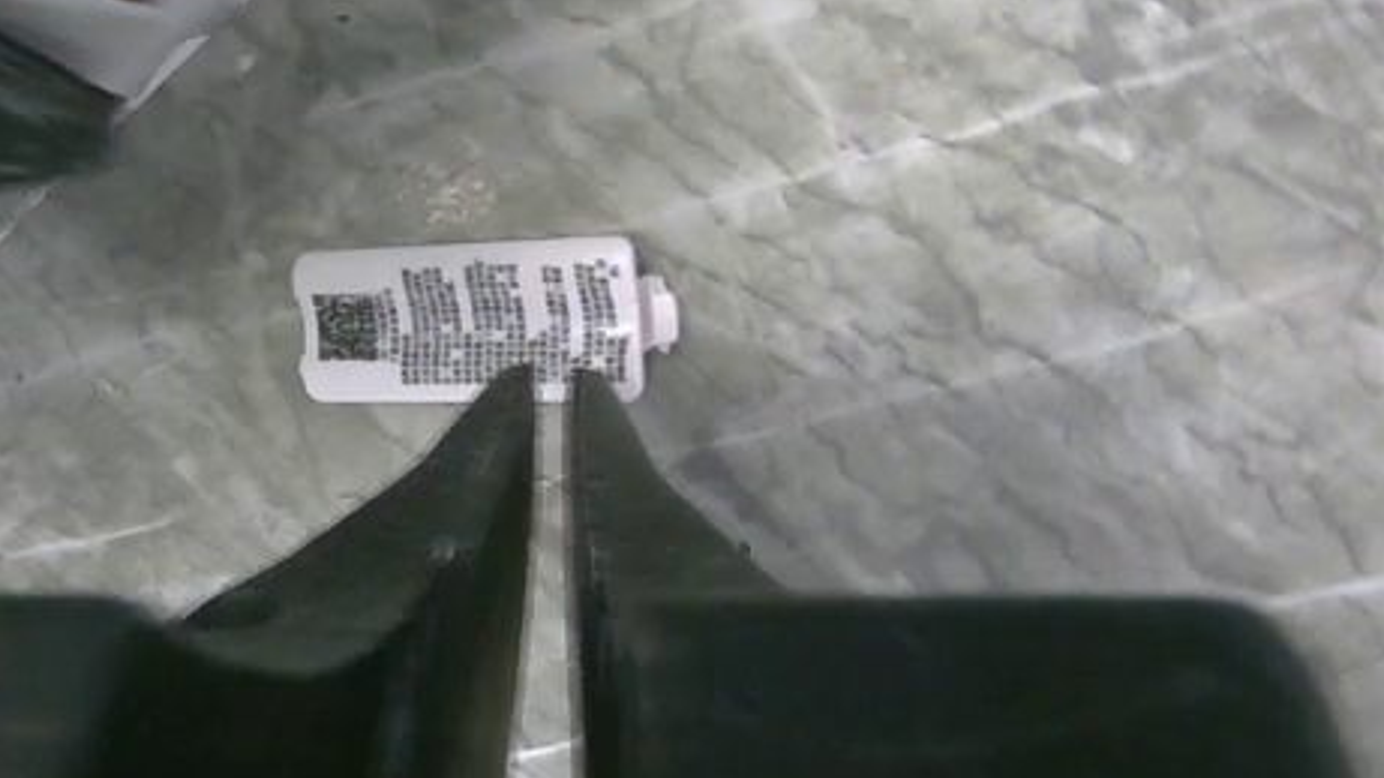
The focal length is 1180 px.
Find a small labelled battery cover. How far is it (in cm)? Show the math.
Location: (406, 325)
Edge pixels: (309, 330), (678, 315)
Size in pixels = sqrt((678 - 309)**2 + (330 - 315)**2) = 369 px
True size ~ 5.9 cm
Depth = focal length * true size / size in pixels = 1180 * 5.9 / 369 = 18.9 cm
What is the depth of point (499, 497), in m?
0.100
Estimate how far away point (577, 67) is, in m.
0.175
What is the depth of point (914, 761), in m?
0.031
